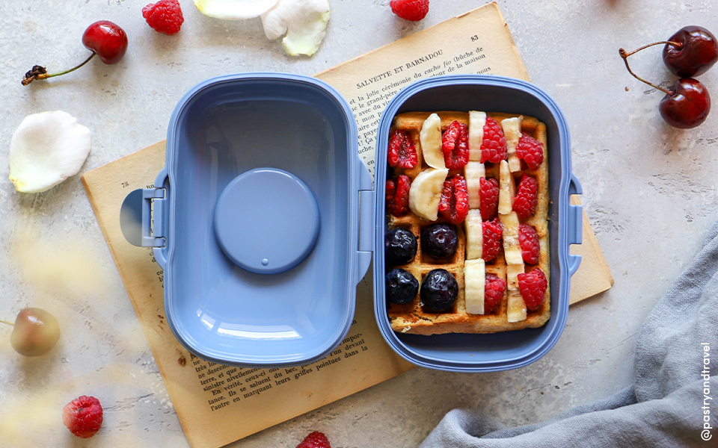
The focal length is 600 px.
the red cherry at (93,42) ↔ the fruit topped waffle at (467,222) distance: 24.2 cm
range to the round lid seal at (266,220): 34.8 cm
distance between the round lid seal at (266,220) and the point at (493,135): 13.6 cm
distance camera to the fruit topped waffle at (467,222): 31.8 cm
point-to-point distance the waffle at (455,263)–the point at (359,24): 16.0 cm
